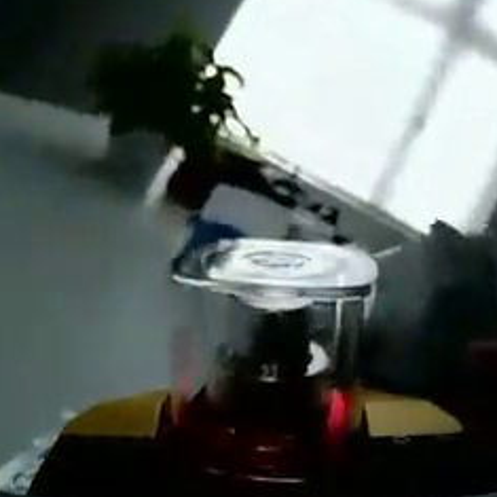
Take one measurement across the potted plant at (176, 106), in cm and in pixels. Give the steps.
Actual size ~ 34.2 cm
Endpoints: (118, 45), (221, 152)
Size in pixels = sqrt((221 - 118)**2 + (152 - 45)**2) = 149 px
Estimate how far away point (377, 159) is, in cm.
221.6
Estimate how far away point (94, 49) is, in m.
2.46
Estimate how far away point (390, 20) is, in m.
2.18
